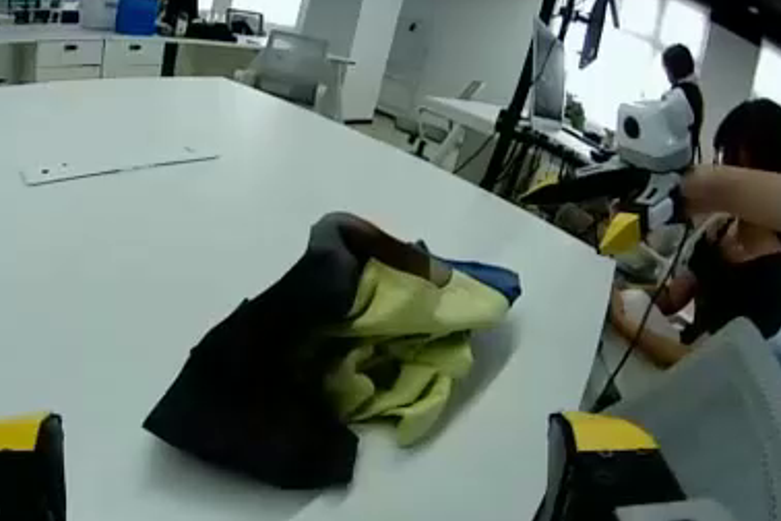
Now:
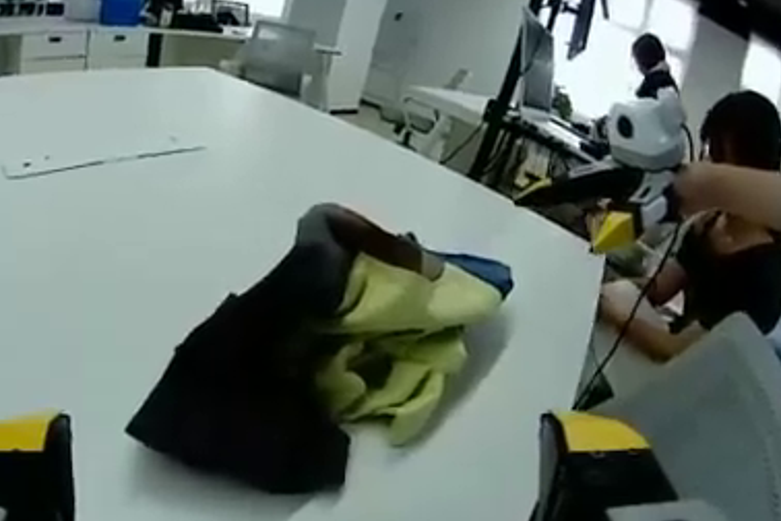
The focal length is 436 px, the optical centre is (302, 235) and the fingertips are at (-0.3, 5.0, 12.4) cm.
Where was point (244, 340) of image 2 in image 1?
[256, 342]
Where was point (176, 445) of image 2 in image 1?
[190, 441]
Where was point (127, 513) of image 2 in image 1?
[136, 507]
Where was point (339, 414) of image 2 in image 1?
[348, 415]
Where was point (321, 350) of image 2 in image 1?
[331, 352]
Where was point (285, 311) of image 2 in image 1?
[296, 315]
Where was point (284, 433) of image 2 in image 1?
[294, 431]
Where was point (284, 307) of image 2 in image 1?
[295, 310]
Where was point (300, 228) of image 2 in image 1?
[312, 235]
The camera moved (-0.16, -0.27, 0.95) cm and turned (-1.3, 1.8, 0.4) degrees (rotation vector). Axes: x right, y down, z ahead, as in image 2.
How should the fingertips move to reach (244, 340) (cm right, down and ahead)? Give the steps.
Same point in image 1: (256, 342)
Lens distortion: small
Corrected for the turn = (256, 342) rotated by (1.3, -1.8, -0.4) degrees = (243, 332)
Shift in y = 332 − 340 = -8 px, too small to triangulate
Depth ≈ 22.0 cm
Right of the camera = (x − centre x) × depth ÷ focal length = (244 − 302) × 22.0 ÷ 436 = -2.9 cm
Down from the camera = (y − centre y) × depth ÷ focal length = (340 − 235) × 22.0 ÷ 436 = 5.3 cm
From the fingertips = (right, down, depth) − fingertips = (-2.9, 5.3, 22.0) − (-0.3, 5.0, 12.4) = (-2.6, 0.3, 9.6) cm
Would closing now pinch that exact spot? no
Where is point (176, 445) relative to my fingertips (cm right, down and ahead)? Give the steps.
Same point in image 1: (190, 441)
Lens distortion: too large to triangulate
Depth ≈ 19.3 cm
Right of the camera ≈ -6.3 cm
Down from the camera ≈ 10.5 cm
From the fingertips = (right, down, depth) − fingertips = (-6.3, 10.5, 19.3) − (-0.3, 5.0, 12.4) = (-6.0, 5.5, 6.9) cm
Would closing now pinch that exact spot? no
